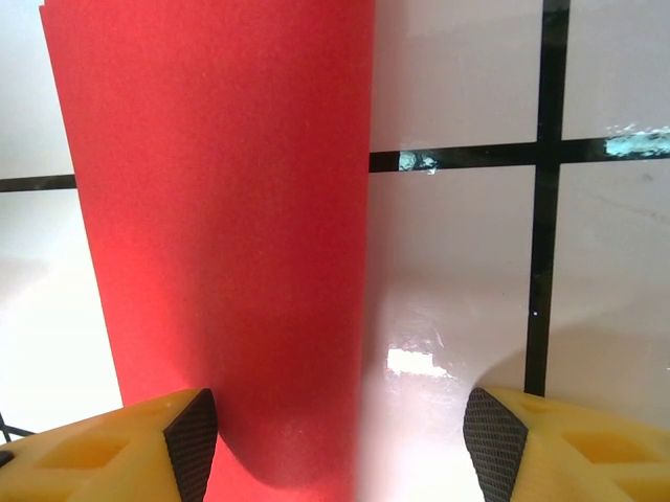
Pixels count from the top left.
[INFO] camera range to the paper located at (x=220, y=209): 3.5 in
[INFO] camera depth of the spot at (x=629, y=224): 2.8 in
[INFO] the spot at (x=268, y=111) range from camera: 3.0 in
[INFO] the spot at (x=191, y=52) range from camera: 3.2 in
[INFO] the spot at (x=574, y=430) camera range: 2.7 in
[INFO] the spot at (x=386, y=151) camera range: 3.2 in
